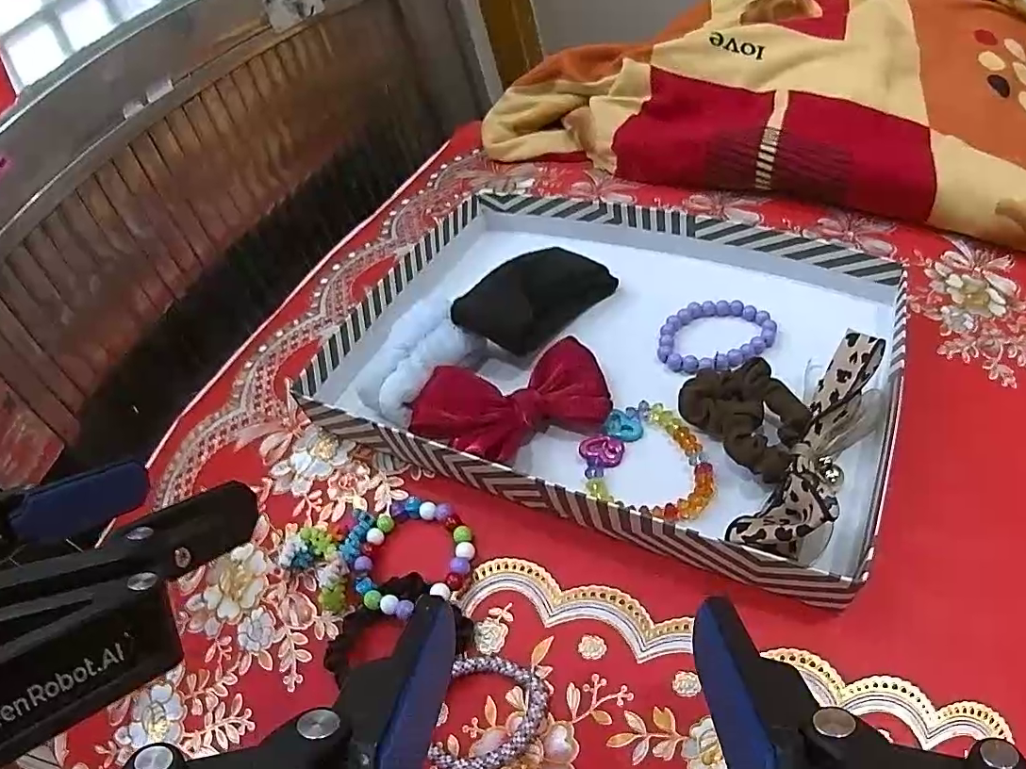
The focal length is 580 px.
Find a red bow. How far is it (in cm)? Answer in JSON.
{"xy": [456, 409], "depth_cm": 31.0}
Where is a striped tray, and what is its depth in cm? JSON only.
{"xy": [807, 583], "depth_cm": 22.1}
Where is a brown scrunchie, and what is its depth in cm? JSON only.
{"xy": [724, 404], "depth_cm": 28.8}
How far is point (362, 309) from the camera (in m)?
0.366
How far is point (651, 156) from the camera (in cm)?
43.9
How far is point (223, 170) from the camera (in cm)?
45.4
